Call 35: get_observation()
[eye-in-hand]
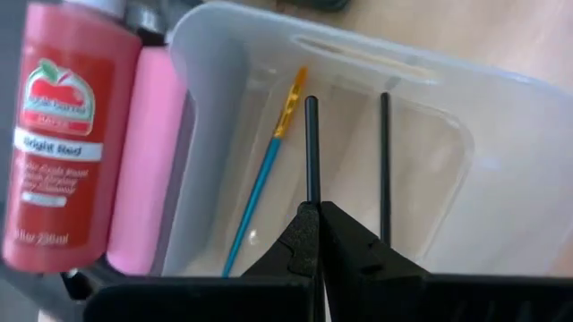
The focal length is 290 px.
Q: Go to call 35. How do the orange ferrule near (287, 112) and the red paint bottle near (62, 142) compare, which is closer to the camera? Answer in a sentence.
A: That would be the red paint bottle.
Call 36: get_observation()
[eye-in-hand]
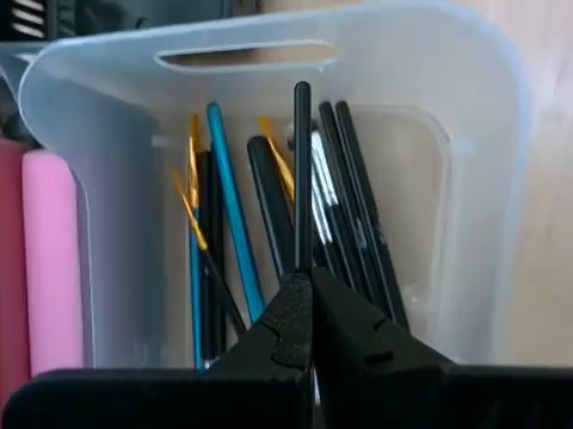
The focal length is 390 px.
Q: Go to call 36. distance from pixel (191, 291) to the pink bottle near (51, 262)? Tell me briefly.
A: About 60 mm, straight-line.
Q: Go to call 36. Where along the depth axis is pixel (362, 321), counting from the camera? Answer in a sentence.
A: The depth is 74 mm.
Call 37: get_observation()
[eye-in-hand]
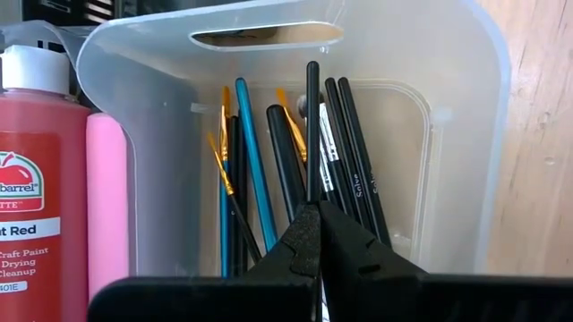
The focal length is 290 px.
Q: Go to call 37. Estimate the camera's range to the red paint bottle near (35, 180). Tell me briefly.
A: Looks like 139 mm.
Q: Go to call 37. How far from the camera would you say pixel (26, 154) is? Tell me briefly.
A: Roughly 136 mm from the viewpoint.
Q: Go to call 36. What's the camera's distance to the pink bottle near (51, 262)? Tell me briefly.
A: 152 mm or so.
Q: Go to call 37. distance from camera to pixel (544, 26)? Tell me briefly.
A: Roughly 117 mm.
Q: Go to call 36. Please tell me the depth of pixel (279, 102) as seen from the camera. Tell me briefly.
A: 165 mm.
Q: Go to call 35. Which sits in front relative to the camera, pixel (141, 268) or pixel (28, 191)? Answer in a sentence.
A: The closer one is pixel (28, 191).
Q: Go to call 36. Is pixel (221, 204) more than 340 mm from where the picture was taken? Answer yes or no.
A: no
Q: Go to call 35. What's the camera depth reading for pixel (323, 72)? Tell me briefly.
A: Approximately 167 mm.
